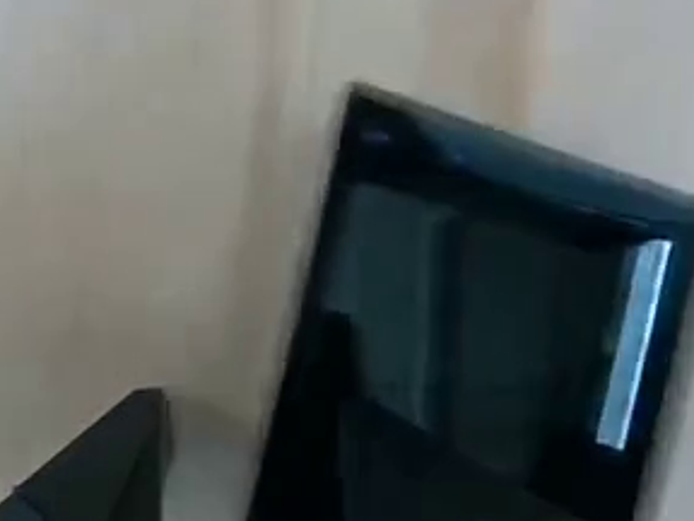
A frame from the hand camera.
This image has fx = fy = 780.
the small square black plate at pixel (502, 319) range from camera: 12 centimetres.
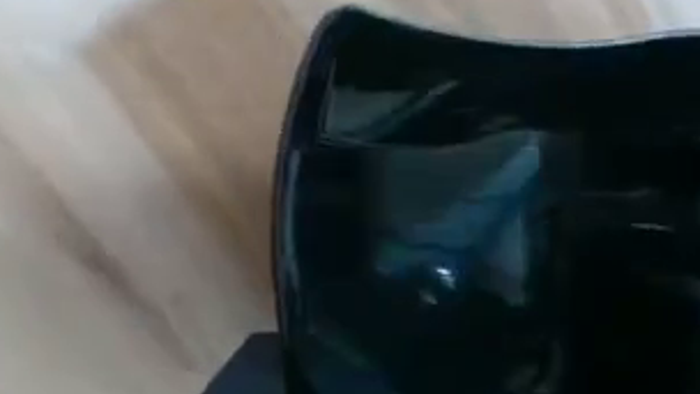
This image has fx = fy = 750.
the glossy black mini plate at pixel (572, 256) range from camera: 14 centimetres.
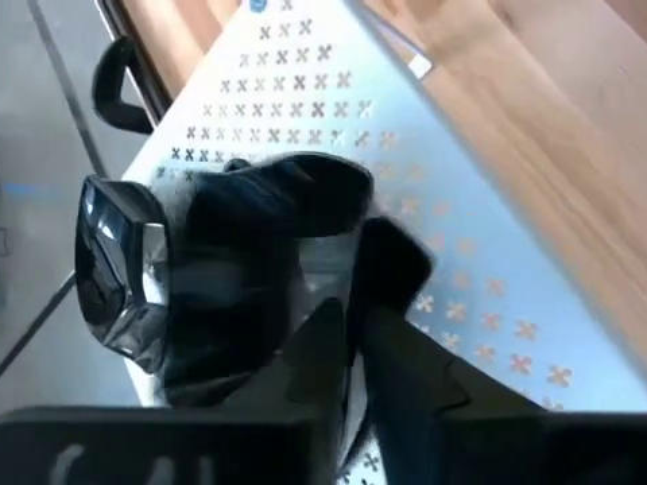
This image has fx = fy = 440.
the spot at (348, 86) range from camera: 15 centimetres.
